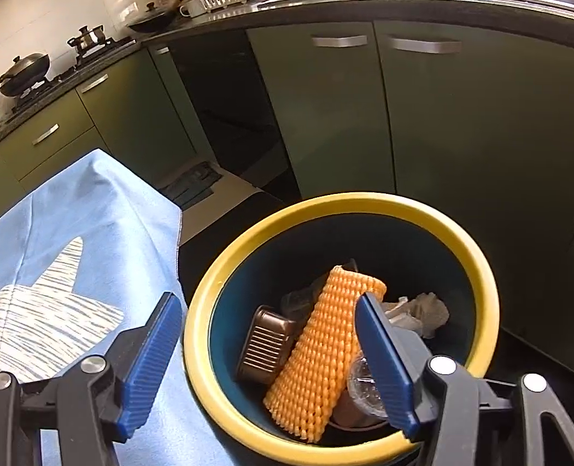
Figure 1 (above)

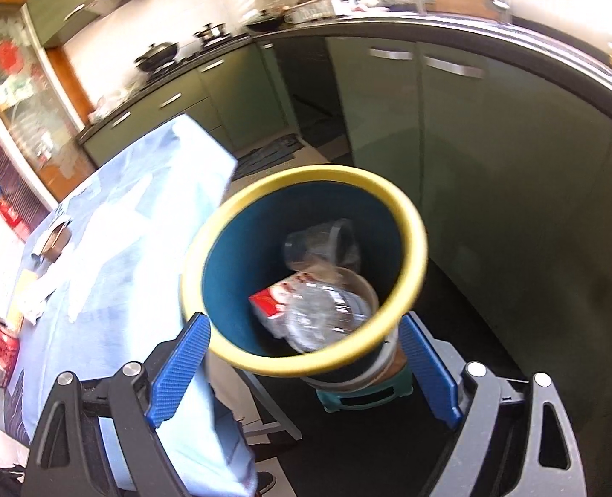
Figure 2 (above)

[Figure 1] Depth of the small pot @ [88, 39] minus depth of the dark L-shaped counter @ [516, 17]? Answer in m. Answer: The depth gap between the dark L-shaped counter @ [516, 17] and the farther small pot @ [88, 39] is 0.988 m.
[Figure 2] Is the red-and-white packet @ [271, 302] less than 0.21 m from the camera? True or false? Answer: false
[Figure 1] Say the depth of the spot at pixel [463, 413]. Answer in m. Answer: Along the camera's viewing axis, the spot at pixel [463, 413] is 0.059 m out.
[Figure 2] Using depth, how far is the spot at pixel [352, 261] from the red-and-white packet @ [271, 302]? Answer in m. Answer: From the spot at pixel [352, 261] to the red-and-white packet @ [271, 302] it is 0.112 m.
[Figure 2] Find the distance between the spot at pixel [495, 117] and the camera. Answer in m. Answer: The estimated depth of the spot at pixel [495, 117] from the camera is 0.301 m.
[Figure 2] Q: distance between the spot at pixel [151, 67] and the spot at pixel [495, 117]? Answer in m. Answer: Going straight from the spot at pixel [151, 67] to the spot at pixel [495, 117] covers 1.805 m.
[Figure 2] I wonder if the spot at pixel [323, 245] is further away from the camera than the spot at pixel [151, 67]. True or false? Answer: false
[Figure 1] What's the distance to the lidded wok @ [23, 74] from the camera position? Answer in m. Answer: Along the camera's viewing axis, the lidded wok @ [23, 74] is 1.072 m out.
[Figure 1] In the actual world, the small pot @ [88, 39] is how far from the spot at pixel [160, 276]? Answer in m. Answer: The 3D distance between the small pot @ [88, 39] and the spot at pixel [160, 276] comes to 1.661 m.
